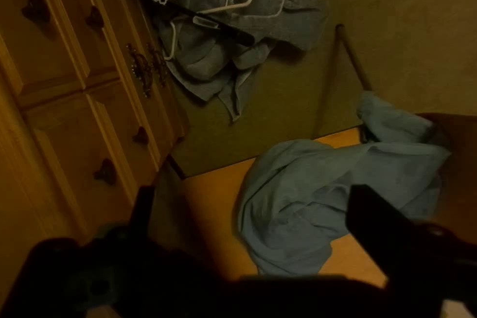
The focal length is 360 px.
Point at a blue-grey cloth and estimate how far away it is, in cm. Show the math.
Position in the image: (302, 206)
Edges: (244, 244), (432, 135)
Span in pixels = √((432 - 244)² + (244 - 135)²) = 217 px
Physical span ≈ 34.1 cm
Distance = focal length × physical span / span in pixels = 360 × 34.1 / 217 = 56.6 cm
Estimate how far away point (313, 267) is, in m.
0.67
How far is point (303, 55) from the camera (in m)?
0.94
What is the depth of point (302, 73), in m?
0.96
